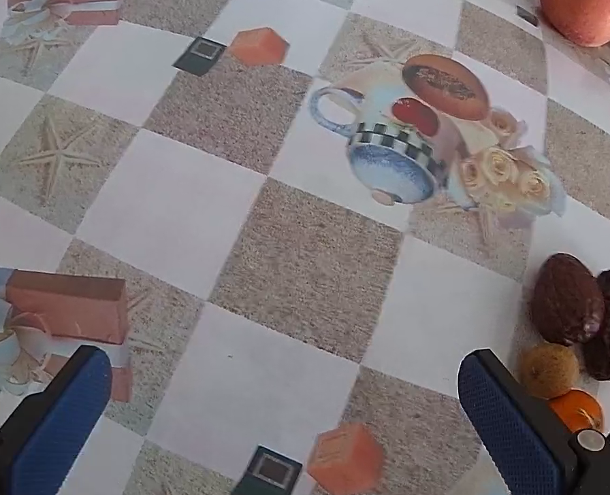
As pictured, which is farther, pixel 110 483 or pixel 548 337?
pixel 548 337

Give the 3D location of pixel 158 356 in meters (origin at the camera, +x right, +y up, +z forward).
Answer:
(-0.056, -0.043, 0.151)

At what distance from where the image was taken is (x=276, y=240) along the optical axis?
0.172m

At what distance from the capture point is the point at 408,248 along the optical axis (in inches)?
7.04

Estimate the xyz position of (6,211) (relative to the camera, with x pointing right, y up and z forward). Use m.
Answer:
(-0.139, 0.015, 0.158)

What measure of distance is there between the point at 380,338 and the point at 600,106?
0.731ft

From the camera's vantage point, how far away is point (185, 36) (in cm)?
19.9

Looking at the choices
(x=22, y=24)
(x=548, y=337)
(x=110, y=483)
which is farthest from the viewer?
(x=22, y=24)

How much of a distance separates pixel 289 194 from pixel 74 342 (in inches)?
4.35

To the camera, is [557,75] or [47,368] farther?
[557,75]

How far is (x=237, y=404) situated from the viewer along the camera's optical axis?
0.149 m

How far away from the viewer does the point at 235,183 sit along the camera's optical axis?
0.178m

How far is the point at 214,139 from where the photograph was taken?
18.3 cm

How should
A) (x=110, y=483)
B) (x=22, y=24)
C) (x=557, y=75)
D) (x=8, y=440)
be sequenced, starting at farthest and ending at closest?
(x=557, y=75) → (x=22, y=24) → (x=110, y=483) → (x=8, y=440)

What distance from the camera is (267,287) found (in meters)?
0.166

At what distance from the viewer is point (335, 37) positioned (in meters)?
0.209

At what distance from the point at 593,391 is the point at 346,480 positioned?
0.134 metres

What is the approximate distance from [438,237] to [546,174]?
0.082m

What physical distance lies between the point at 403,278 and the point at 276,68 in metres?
0.121

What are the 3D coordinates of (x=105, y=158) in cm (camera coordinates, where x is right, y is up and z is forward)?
(-9.1, 4.0, 17.4)

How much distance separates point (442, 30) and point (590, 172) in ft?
0.408

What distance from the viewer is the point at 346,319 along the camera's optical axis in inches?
6.51
